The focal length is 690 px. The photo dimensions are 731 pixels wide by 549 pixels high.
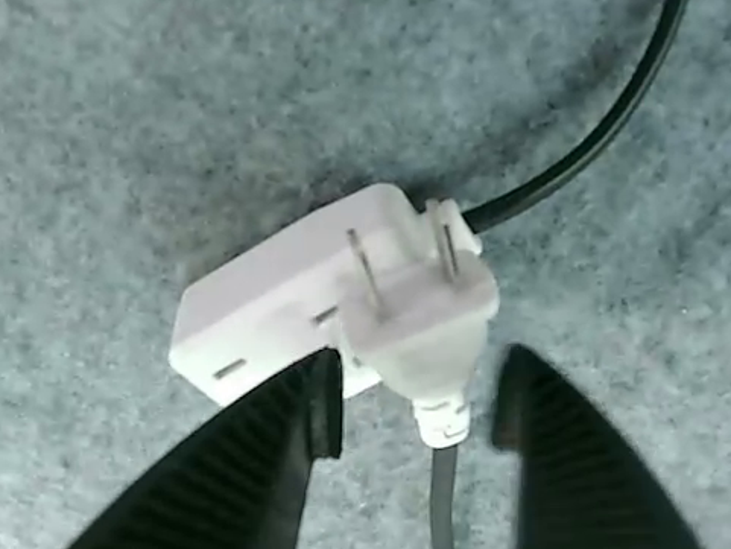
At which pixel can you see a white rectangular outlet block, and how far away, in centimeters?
[254, 315], 13.8 centimeters

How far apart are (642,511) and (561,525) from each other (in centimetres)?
1.1

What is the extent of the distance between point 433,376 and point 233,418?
3.8 cm

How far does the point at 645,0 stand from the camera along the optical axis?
0.132m

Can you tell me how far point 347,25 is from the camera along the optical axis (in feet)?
0.430

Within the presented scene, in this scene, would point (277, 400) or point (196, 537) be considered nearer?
point (196, 537)

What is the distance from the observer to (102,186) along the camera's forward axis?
5.66 inches

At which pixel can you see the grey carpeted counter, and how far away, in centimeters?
(111, 70), 13.3 centimeters

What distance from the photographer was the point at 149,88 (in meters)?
0.135

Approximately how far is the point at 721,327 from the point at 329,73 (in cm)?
11.5

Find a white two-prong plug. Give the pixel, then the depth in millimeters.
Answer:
[417, 315], 125 millimeters

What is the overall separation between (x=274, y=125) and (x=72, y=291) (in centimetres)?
5.8

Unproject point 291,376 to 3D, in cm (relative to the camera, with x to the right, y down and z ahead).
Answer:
(-1.3, 1.8, 12.1)

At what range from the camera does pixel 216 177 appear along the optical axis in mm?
144

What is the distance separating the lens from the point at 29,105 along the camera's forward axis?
0.135 meters

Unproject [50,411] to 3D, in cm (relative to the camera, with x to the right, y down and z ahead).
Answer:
(-7.4, 3.2, 17.0)

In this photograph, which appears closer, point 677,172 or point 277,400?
point 277,400

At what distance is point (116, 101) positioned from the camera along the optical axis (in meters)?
0.136

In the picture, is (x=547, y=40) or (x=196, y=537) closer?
(x=196, y=537)

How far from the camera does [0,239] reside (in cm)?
14.8
